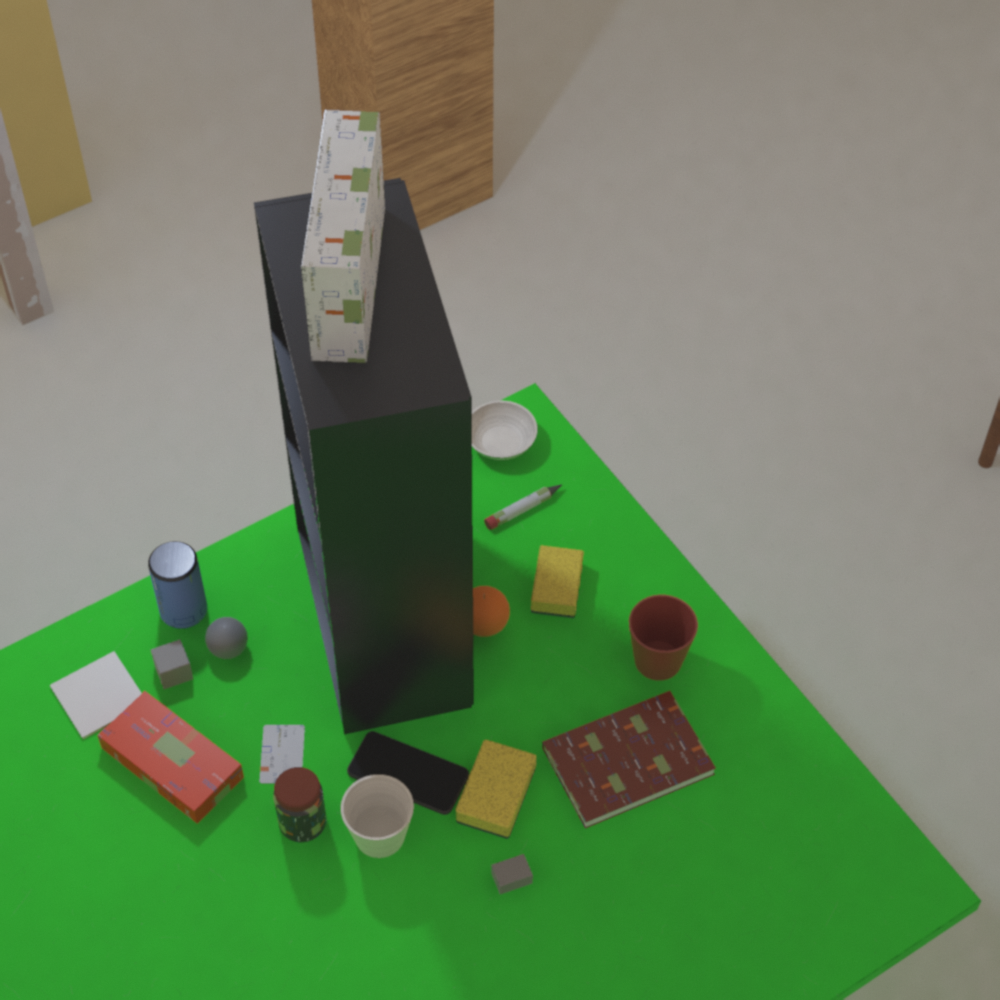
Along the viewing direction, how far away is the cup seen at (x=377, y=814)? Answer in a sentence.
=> The depth of the cup seen at (x=377, y=814) is 2.46 m.
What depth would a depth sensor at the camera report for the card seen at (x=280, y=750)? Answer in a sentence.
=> Judging by eye, the card seen at (x=280, y=750) is 2.52 m from the camera.
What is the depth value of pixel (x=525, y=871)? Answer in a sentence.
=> Along the camera's viewing axis, pixel (x=525, y=871) is 2.39 m out.
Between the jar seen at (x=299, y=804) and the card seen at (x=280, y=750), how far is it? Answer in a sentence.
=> Going straight from the card seen at (x=280, y=750) to the jar seen at (x=299, y=804) covers 0.17 m.
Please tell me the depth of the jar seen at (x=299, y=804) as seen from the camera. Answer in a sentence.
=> The photo places the jar seen at (x=299, y=804) at a depth of 2.36 m.
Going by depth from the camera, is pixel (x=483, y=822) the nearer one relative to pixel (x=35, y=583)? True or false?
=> True
